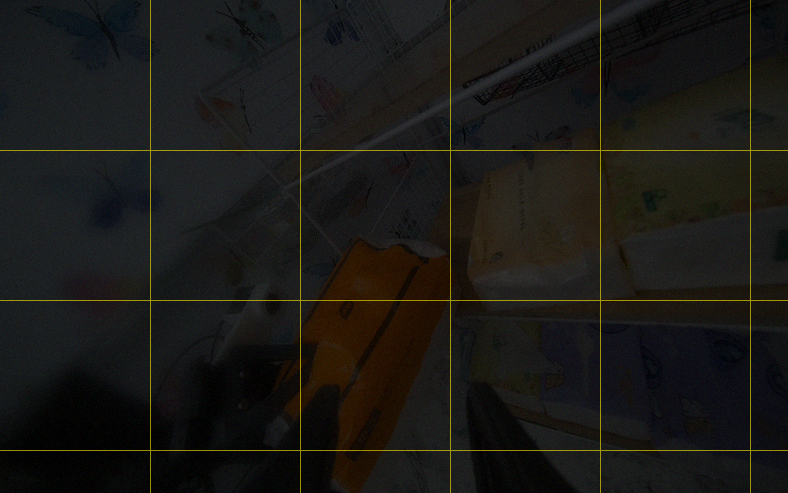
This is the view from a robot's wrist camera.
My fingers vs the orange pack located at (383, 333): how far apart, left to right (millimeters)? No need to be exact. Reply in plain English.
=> About 9 millimeters left, I think.
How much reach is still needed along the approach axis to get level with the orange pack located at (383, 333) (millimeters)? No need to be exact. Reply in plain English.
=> I'd say 64 millimeters.
